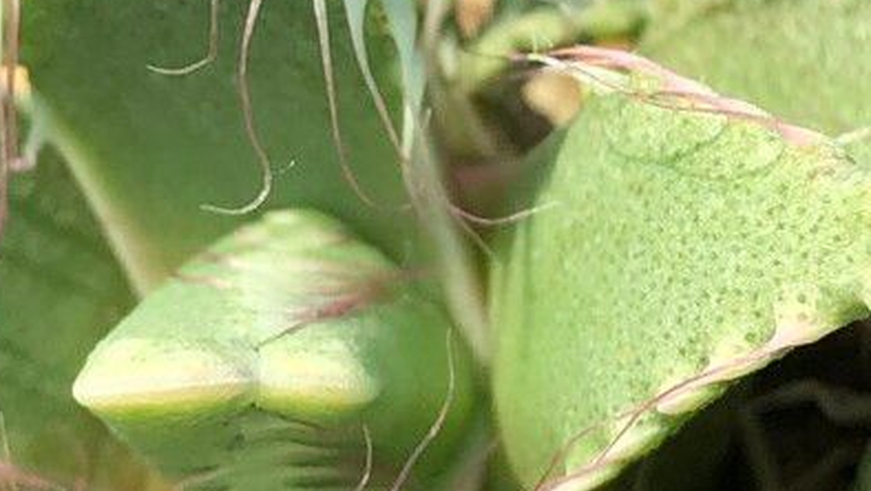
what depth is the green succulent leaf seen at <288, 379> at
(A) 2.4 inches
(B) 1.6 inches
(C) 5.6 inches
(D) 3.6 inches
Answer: (D)
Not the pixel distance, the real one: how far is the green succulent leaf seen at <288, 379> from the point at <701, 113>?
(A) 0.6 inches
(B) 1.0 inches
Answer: (A)
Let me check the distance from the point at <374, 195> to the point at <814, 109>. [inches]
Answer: 0.6 inches
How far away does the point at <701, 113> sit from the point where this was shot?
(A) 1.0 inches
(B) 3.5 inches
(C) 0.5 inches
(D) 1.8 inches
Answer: (B)
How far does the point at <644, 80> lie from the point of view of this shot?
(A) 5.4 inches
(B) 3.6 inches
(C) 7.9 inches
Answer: (B)
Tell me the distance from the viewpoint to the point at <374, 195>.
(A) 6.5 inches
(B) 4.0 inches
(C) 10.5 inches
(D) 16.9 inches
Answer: (B)
